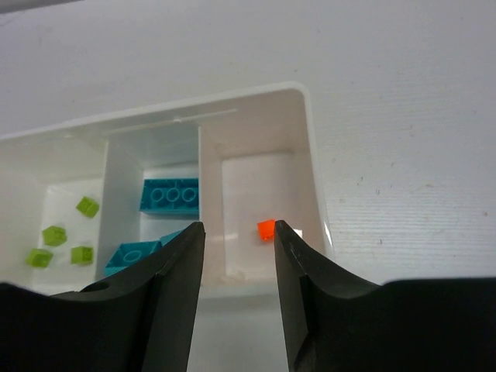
(1) If the lime green brick at x=39, y=259 is struck on the side facing away from the orange-red lego at x=266, y=228, which way does it get knocked from the camera's view, right or left?
Solution: right
(2) To tow the lime green lego at x=54, y=234 toward the nearer side edge of the picture, do you pull it left?
Solution: yes
(3) If the orange-red lego at x=266, y=228 were pushed straight toward the lime green lego at x=54, y=234, which way would it move from the camera's view, left or right?
Solution: left
